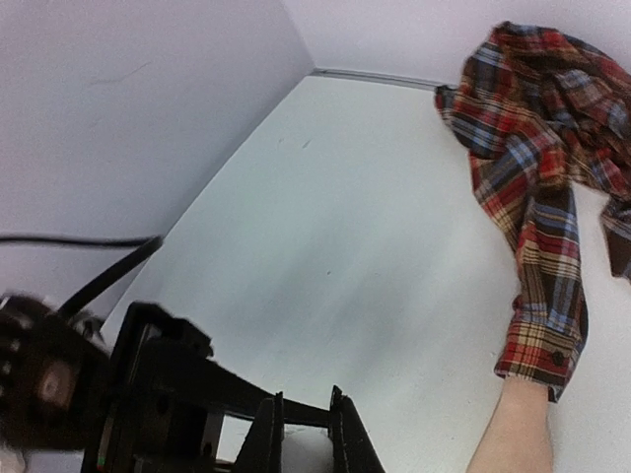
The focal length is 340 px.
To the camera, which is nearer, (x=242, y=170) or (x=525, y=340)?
(x=525, y=340)

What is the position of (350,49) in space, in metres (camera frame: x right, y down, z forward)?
(0.092, -0.408, 0.660)

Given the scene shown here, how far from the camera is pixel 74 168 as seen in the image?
1.489 ft

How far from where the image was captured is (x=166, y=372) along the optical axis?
0.375 ft

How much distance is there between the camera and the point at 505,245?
360mm

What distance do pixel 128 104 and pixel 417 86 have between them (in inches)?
20.18

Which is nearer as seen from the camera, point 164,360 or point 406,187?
point 164,360

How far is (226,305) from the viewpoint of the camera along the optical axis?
18.72 inches

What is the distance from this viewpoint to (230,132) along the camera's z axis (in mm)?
645

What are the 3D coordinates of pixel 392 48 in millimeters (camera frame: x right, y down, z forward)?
(167, -371, 585)

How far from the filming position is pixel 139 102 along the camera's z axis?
491 millimetres

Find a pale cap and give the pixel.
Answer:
(307,463)

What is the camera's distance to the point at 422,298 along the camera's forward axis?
37.2 centimetres

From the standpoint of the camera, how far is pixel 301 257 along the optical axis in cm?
46.9

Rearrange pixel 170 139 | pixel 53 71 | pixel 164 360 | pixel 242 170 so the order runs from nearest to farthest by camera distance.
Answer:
1. pixel 164 360
2. pixel 53 71
3. pixel 170 139
4. pixel 242 170

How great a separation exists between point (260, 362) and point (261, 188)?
296mm

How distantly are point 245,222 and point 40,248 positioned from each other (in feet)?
1.206

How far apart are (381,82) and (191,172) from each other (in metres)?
0.413
